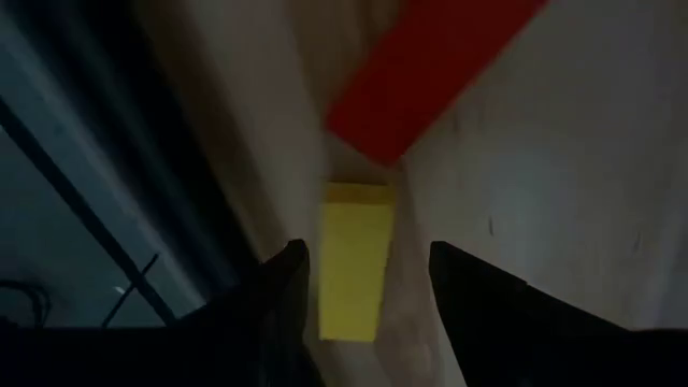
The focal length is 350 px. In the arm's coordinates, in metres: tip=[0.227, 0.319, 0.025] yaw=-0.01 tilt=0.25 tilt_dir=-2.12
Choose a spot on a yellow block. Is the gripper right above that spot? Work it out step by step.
Yellow block: pixel (353, 261)
Where the gripper would land: (380, 237)
Error right in the picture ≈ -0.010 m
Error up in the picture ≈ -0.011 m
Picture right, in the arm's axes = (cos(yaw), sin(yaw)) = (cos(-0.01), sin(-0.01)) = (1.000, -0.010)
Picture up, in the arm's axes = (-sin(yaw), cos(yaw)) = (0.010, 1.000)
Move = error right × picture right + error up × picture up = -0.010 × (1.000, -0.010) + (-0.011) × (0.010, 1.000) = (-0.010, -0.011) m
New position = tip + move = (0.227, 0.319) + (-0.010, -0.011) = (0.217, 0.308) m
Length of the move = √((-0.010)² + (-0.011)²) = 0.015 m
Lined up (within 0.02 m)? 0.015 < 0.02, so yes
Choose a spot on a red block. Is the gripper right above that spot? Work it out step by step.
Red block: pixel (425, 67)
Where the gripper would land: (380, 237)
Error right in the picture ≈ 0.008 m
Error up in the picture ≈ 0.056 m
Picture right, in the arm's axes = (cos(yaw), sin(yaw)) = (cos(-0.01), sin(-0.01)) = (1.000, -0.010)
Picture up, in the arm's axes = (-sin(yaw), cos(yaw)) = (0.010, 1.000)
Move = error right × picture right + error up × picture up = 0.008 × (1.000, -0.010) + 0.056 × (0.010, 1.000) = (0.009, 0.056) m
New position = tip + move = (0.227, 0.319) + (0.009, 0.056) = (0.236, 0.375) m
Length of the move = √(0.009² + 0.056²) = 0.057 m
Lined up (within 0.02 m)? 0.057 ≥ 0.02, so no
